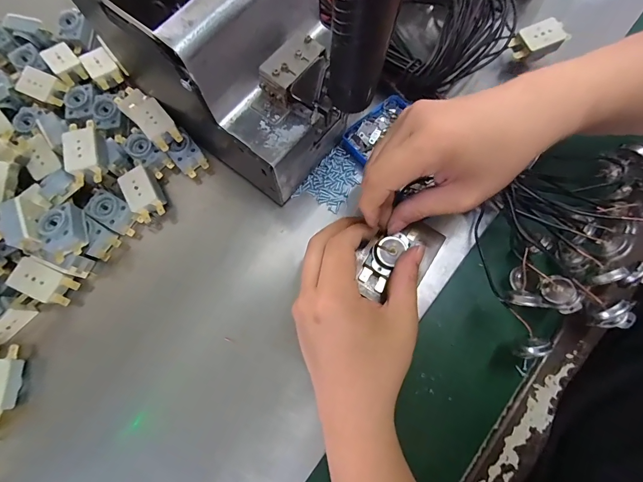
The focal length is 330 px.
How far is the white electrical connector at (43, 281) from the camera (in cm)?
28.4
